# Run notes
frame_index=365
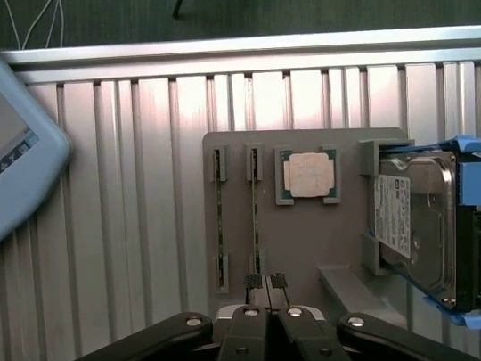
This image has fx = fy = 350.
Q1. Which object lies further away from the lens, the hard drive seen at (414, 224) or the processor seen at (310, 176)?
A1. The processor.

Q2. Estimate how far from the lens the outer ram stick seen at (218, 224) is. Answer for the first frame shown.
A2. 14.0 inches.

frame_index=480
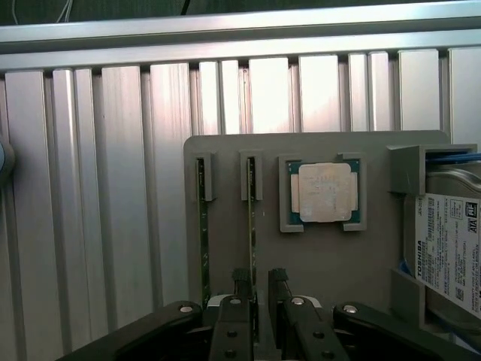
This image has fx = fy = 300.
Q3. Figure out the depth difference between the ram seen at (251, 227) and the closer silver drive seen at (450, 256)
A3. 2.0 inches.

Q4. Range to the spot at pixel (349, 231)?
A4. 9.1 inches.

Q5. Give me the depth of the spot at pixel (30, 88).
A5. 9.4 inches.

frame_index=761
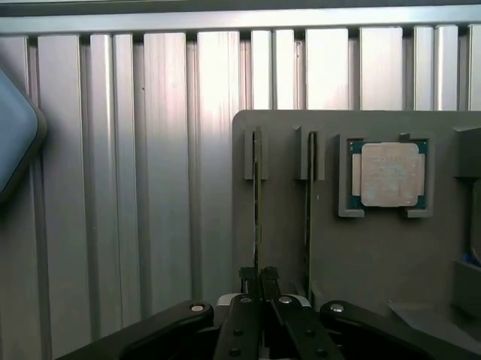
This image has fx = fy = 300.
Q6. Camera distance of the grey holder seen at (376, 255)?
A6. 8.4 inches.

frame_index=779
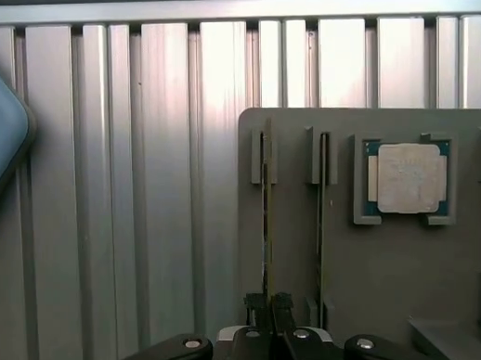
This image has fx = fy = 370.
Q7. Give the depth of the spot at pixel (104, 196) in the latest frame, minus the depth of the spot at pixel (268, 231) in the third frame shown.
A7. 1.5 inches.

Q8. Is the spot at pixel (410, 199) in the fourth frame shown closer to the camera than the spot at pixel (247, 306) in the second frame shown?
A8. No.

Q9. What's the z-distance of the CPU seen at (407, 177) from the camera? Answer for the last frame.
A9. 8.8 inches.

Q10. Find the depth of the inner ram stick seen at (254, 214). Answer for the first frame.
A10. 13.9 inches.

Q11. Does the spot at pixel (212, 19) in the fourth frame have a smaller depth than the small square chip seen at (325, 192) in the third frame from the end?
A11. No.

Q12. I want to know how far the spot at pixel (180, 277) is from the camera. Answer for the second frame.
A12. 9.5 inches.

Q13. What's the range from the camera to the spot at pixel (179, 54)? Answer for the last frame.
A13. 9.9 inches.

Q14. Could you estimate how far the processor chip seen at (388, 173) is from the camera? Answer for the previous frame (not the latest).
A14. 7.7 inches.

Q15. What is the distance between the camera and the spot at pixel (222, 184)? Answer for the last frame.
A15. 9.8 inches.

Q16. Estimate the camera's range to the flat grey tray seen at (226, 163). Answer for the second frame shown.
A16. 9.1 inches.

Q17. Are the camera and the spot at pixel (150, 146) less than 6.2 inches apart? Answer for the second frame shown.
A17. No.

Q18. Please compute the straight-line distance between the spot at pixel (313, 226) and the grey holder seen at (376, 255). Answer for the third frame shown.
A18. 2.0 inches.

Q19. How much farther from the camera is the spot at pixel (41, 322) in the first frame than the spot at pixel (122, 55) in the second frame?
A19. 5.6 inches.

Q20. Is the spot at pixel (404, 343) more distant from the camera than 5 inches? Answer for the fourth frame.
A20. Yes.

